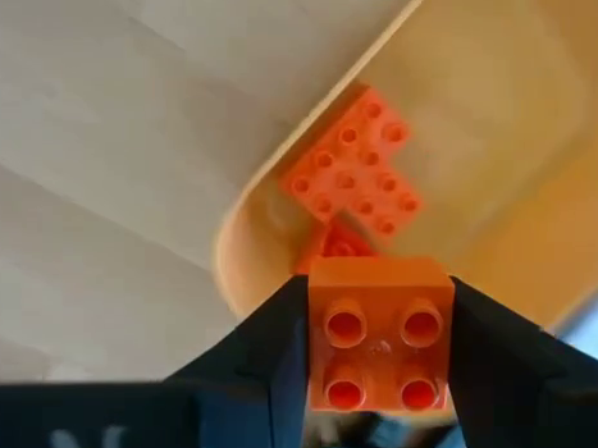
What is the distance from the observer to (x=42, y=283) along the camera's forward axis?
24.3cm

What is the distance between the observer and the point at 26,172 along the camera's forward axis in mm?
221

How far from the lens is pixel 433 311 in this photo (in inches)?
3.30

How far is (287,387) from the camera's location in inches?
2.82

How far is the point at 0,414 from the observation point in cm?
3.6

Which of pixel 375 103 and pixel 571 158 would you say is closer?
pixel 375 103

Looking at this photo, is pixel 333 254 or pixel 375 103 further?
pixel 333 254

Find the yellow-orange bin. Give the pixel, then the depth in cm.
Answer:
[521, 149], 23.9 cm

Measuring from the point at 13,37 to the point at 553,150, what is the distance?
0.291 metres

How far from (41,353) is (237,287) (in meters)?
0.162

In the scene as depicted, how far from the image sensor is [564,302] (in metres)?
0.204

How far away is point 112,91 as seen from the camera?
0.695ft

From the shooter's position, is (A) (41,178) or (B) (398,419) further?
(B) (398,419)

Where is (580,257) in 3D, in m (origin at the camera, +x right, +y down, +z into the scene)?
(0.151, 0.018, 0.211)

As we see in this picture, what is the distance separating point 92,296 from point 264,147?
133 mm

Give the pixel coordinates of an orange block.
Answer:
(377, 342)

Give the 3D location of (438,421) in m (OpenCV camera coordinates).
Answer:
(0.103, 0.146, 0.297)

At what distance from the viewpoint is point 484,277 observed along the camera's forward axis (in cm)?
24.0

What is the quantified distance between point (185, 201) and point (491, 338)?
0.195 meters
